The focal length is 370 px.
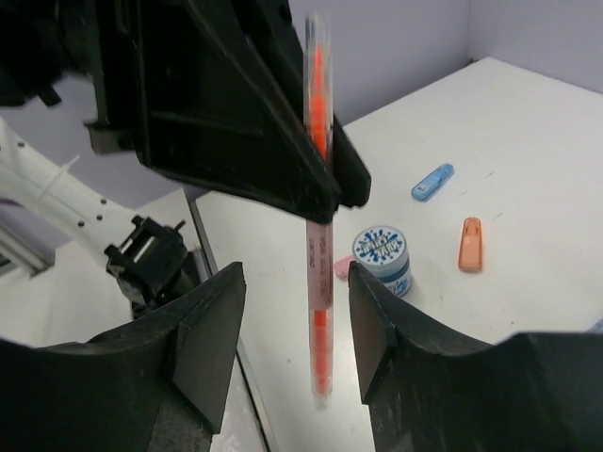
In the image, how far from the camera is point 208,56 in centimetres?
13.2

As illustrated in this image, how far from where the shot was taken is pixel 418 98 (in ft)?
2.486

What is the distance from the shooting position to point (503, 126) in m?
0.623

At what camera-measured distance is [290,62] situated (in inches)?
5.37

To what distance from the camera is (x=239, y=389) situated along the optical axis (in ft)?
1.364

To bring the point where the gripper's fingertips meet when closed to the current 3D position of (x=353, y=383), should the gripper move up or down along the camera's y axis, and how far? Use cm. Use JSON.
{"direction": "down", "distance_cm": 15.2}

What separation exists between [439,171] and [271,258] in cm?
28.9

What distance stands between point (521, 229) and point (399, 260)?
0.187 metres

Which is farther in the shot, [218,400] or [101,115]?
[101,115]

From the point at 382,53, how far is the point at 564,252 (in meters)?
0.529

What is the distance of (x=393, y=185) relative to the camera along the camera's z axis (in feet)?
1.942

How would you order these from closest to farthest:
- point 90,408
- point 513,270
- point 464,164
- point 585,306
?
point 90,408
point 585,306
point 513,270
point 464,164

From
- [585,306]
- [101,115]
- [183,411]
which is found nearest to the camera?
[183,411]

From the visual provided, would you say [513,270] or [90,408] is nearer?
[90,408]

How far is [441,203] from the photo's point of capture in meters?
0.537

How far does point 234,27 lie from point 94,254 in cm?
38.4

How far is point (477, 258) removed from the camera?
0.444 m

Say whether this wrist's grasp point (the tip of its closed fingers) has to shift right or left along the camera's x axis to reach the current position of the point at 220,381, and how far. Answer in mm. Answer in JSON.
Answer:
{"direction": "left", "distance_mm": 21}

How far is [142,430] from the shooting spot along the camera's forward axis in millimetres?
66

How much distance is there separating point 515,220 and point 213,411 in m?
0.486

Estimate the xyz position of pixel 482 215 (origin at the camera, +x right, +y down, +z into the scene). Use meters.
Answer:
(0.237, -0.011, 0.503)

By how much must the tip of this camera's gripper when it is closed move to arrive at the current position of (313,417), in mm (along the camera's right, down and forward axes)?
(10, 182, 230)

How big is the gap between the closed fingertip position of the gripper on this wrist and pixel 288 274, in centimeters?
37.8

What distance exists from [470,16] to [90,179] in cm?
84.1

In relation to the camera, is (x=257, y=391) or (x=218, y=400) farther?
(x=257, y=391)

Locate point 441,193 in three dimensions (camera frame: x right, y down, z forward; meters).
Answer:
(0.197, -0.045, 0.551)

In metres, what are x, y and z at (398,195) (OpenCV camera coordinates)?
(0.137, -0.043, 0.573)
